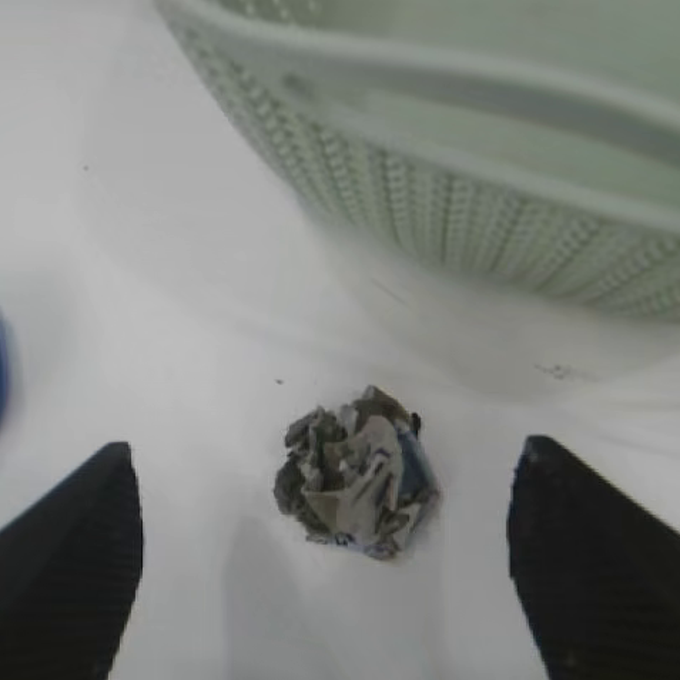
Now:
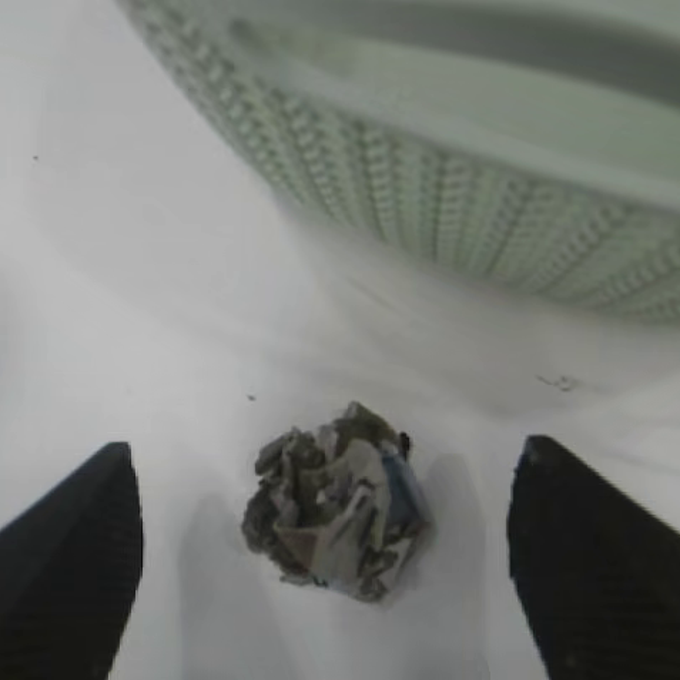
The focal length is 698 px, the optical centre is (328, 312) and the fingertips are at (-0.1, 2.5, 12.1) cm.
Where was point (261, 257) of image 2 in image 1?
[288, 258]
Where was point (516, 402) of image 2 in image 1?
[514, 387]
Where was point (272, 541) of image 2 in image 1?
[300, 504]
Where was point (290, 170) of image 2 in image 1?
[319, 184]
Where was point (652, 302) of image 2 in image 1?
[632, 299]
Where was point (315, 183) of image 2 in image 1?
[341, 195]
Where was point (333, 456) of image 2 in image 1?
[353, 431]
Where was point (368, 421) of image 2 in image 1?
[383, 402]
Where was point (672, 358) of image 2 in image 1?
[656, 350]
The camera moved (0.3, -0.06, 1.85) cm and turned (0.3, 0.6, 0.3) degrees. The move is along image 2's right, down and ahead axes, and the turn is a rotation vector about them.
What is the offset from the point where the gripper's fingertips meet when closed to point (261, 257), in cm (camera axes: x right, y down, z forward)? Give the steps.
Same point in image 1: (288, 258)
Lens distortion: small
Corrected for the turn = (288, 258) rotated by (-0.3, -0.6, -0.3) degrees = (280, 262)
Shift in x = 280 - 261 = 19 px
Pixels from centre = 280 - 328 = -48 px
Depth = (focal length * move right - pixels from centre * move ahead) / shift = (698 * 0.3 - (-48) * 1.85) / 19 = (209.4 - (-88.8)) / 19 = 298.2 / 19 = 15.7 cm
Right of the camera = (x - centre x) * depth / focal length = (261 - 328) * 15.7 / 698 = -1.5 cm
Down from the camera = (y - centre y) * depth / focal length = (257 - 312) * 15.7 / 698 = -1.2 cm
Offset = (right, down, depth) - fingertips = (-1.5, -1.2, 15.7) - (-0.1, 2.5, 12.1) = (-1.4, -3.7, 3.6) cm
Between the fingers? no
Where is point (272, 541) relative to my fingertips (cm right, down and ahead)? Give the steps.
Same point in image 1: (300, 504)
Lens distortion: small
Corrected for the turn = (300, 504) rotated by (-0.3, -0.6, -0.3) degrees = (294, 508)
Shift in y = 508 - 541 = -33 px
Pixels from centre = 508 - 312 = 196 px
Depth = (focal length * move down - pixels from centre * move ahead) / shift = (698 * (-0.06) - 196 * 1.85) / (-33) = (-41.88 - 362.6) / (-33) = -404.48 / (-33) = 12.3 cm
Right of the camera = (x - centre x) * depth / focal length = (272 - 328) * 12.3 / 698 = -1.0 cm
Down from the camera = (y - centre y) * depth / focal length = (541 - 312) * 12.3 / 698 = 4.0 cm
Offset = (right, down, depth) - fingertips = (-1.0, 4.0, 12.3) - (-0.1, 2.5, 12.1) = (-0.9, 1.5, 0.2) cm
Between the fingers? maybe
